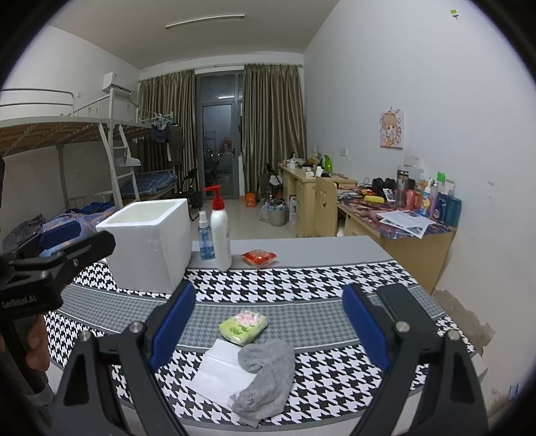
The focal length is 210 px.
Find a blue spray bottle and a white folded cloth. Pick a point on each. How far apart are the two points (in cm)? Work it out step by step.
Blue spray bottle: at (205, 240), depth ≈ 51.5 cm
White folded cloth: at (222, 372), depth ≈ 22.6 cm
Difference in the image plane ≈ 19.5 cm
Depth difference = 51.5 - 22.6 = 28.9 cm
Total distance = √(difference in the image plane² + depth difference²) = √(19.5² + 28.9²) = 34.9 cm
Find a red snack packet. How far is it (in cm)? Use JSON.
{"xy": [258, 257], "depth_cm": 50.0}
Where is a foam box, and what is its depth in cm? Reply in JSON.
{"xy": [150, 244], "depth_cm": 34.2}
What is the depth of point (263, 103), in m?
3.361
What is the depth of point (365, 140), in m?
1.659
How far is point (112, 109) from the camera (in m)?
1.370
